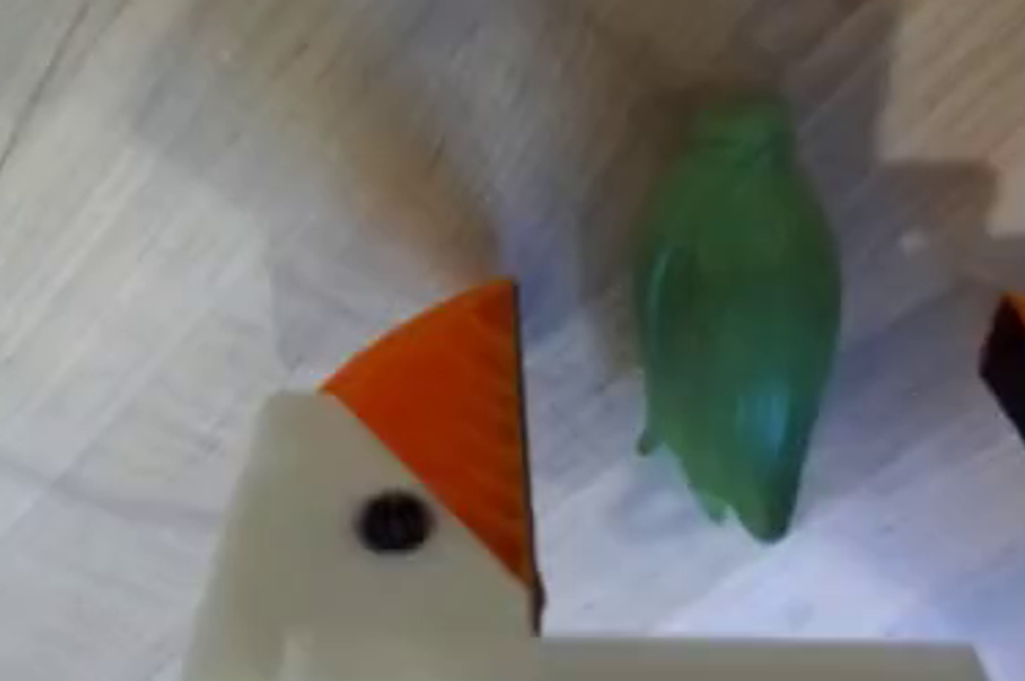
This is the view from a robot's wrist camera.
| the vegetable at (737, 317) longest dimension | 87 mm |
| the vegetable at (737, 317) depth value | 180 mm |
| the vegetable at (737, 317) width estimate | 39 mm |
